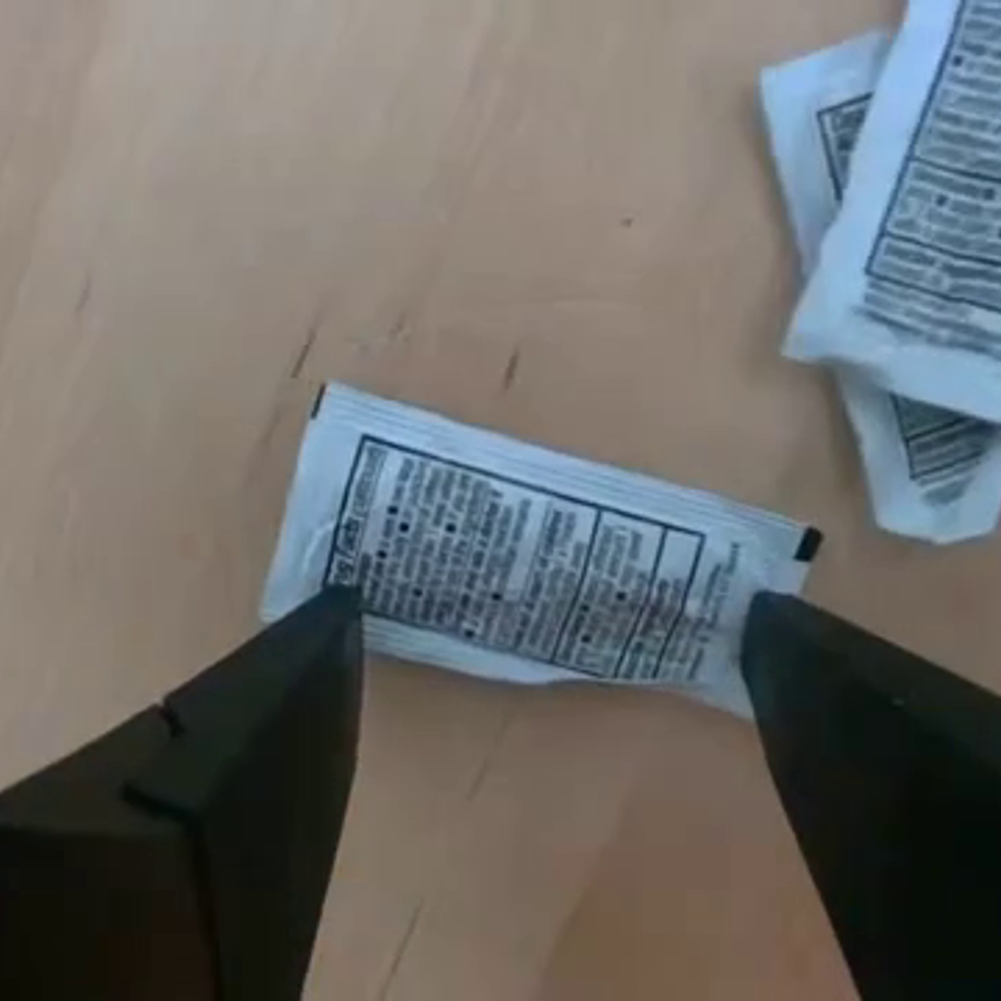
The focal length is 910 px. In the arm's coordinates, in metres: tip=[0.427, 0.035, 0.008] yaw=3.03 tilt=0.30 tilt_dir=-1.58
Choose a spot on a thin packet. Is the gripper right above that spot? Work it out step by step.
Thin packet: pixel (549, 568)
Going straight down, the gripper lands at: (549, 652)
Error right in the picture: about 0.000 m
Error up in the picture: about 0.011 m
Picture right, in the arm's axes = (cos(yaw), sin(yaw)) = (cos(3.03), sin(3.03)) = (-0.994, 0.111)
Picture up, in the arm's axes = (-sin(yaw), cos(yaw)) = (-0.111, -0.994)
Move = error right * picture right + error up * picture up = 0.000 * (-0.994, 0.111) + 0.011 * (-0.111, -0.994) = (-0.001, -0.011) m
New position = tip + move = (0.427, 0.035) + (-0.001, -0.011) = (0.426, 0.024) m
Length of the move = sqrt((-0.001)^2 + (-0.011)^2) = 0.011 m
Lined up (within 0.02 m)? 0.011 < 0.02, so yes
